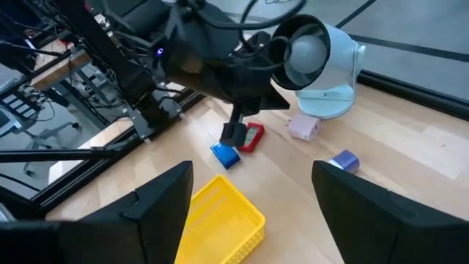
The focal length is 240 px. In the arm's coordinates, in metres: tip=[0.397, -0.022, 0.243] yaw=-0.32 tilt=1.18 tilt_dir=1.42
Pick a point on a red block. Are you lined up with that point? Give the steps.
Red block: at (252, 137)
Spot straight below the gripper: below the picture
Gap right in the picture ≈ -0.072 m
Gap up in the picture ≈ 0.258 m
Picture right, in the arm's axes = (cos(yaw), sin(yaw)) = (cos(-0.32), sin(-0.32)) = (0.949, -0.315)
Picture up, in the arm's axes = (-sin(yaw), cos(yaw)) = (0.315, 0.949)
Move = gap right × picture right + gap up × picture up = -0.072 × (0.949, -0.315) + 0.258 × (0.315, 0.949) = (0.013, 0.268) m
Goal = tip + move = (0.397, -0.022) + (0.013, 0.268) = (0.410, 0.246) m
Length of the move = √(0.013² + 0.268²) = 0.268 m
Lined up (within 0.02 m)? 0.268 ≥ 0.02, so no
